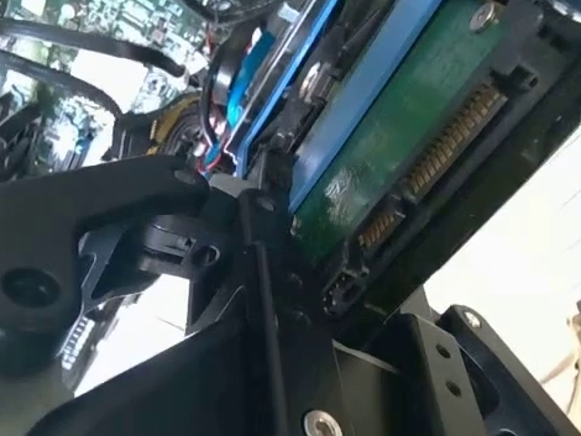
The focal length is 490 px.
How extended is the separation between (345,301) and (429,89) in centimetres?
4.9

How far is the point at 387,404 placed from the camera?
0.086 m

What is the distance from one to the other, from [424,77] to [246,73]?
14.2 centimetres

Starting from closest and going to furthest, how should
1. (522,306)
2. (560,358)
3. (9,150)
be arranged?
1. (9,150)
2. (522,306)
3. (560,358)

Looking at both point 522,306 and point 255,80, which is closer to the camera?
point 255,80

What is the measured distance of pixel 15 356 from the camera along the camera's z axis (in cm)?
6.5

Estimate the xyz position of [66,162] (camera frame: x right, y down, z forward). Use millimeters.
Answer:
(-175, -43, 379)

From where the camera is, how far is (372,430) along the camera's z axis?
0.080 meters

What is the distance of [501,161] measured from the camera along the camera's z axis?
0.088 metres

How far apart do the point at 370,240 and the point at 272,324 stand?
0.120 ft

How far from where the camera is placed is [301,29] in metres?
0.192

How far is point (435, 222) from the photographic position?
9.7cm

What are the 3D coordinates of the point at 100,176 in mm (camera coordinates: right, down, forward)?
(-36, -8, 93)

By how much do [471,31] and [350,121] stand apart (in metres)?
0.038

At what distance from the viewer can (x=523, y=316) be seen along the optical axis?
0.464 metres

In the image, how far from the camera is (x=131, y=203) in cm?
9.1

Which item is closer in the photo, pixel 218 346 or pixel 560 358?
pixel 218 346

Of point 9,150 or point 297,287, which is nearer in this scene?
point 297,287

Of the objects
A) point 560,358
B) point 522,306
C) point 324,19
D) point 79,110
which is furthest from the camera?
point 560,358

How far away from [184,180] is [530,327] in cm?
46.2

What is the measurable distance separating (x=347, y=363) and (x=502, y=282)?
1.301 ft

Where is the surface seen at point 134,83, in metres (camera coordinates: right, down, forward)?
(-0.108, -0.093, 0.335)

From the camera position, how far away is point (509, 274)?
17.16 inches
